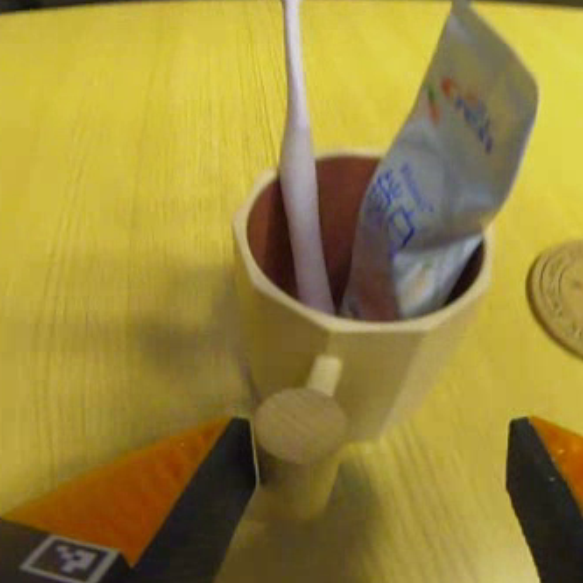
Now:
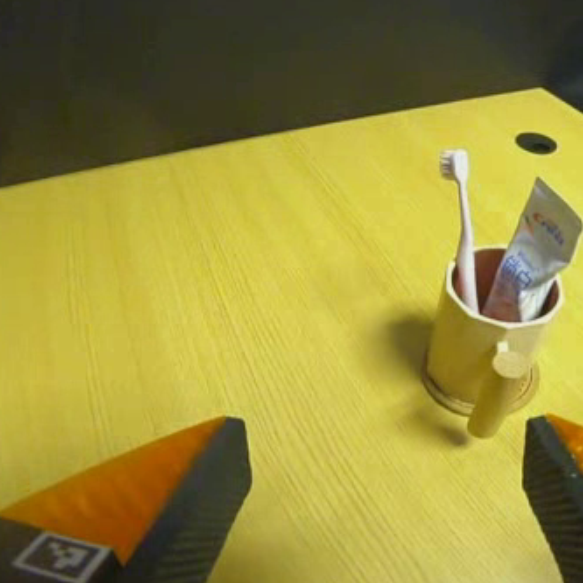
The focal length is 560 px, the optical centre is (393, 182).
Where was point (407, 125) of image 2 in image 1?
[527, 19]
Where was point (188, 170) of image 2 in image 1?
[265, 21]
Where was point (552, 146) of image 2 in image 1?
out of view
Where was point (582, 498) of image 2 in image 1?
on the gripper
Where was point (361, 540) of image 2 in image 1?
[390, 527]
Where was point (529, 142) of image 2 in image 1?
out of view
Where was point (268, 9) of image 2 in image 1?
out of view
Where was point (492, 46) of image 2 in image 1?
out of view
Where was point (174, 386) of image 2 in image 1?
[171, 250]
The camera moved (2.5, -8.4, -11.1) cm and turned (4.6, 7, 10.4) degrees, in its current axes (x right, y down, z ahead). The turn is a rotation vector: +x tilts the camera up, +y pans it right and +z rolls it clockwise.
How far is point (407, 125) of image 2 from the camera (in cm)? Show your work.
Same point in image 1: (527, 19)
Lens distortion: too large to triangulate
Depth ≈ 71.3 cm
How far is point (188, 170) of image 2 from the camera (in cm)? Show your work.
Same point in image 1: (265, 21)
Lens distortion: too large to triangulate
Depth ≈ 57.8 cm
